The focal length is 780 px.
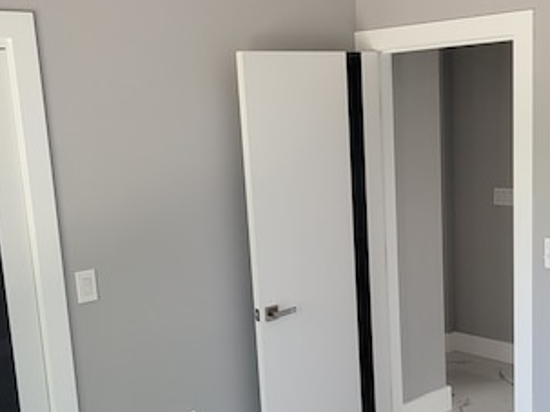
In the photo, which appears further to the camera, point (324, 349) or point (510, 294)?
point (510, 294)

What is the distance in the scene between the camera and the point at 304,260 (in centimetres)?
332

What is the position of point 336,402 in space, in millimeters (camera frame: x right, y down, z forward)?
(283, 899, 3502)

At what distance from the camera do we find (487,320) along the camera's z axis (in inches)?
204

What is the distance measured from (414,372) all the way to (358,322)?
2.34 feet

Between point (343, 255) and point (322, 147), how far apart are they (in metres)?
0.50

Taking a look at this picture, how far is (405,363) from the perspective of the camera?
403 centimetres

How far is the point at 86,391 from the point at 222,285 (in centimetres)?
70

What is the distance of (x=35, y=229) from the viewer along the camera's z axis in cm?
271

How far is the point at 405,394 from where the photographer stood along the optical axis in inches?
158

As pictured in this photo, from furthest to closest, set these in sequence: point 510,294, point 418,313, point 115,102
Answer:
point 510,294 > point 418,313 > point 115,102

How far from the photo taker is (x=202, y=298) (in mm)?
3179

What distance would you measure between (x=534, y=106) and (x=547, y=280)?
679mm

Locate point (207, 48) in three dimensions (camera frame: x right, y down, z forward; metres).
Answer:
(-0.26, -0.62, 3.14)

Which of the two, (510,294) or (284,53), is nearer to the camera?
(284,53)

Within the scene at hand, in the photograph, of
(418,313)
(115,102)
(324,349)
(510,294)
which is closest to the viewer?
(115,102)

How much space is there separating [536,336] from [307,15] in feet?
5.51

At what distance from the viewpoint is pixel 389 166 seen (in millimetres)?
3704

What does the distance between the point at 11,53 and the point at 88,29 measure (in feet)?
0.98

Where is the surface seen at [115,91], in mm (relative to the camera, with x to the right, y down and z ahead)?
(-577, -411, 2894)

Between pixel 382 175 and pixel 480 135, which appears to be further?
pixel 480 135

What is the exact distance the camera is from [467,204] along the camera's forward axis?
5195mm

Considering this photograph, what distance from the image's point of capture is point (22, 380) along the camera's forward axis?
2754 millimetres
